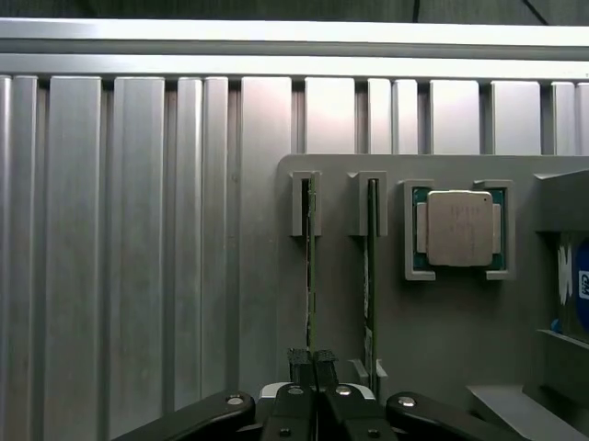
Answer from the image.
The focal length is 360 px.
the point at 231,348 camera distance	8.7 in.
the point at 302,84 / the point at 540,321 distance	8.2 in.
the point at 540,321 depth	8.6 in.
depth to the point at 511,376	8.6 in.
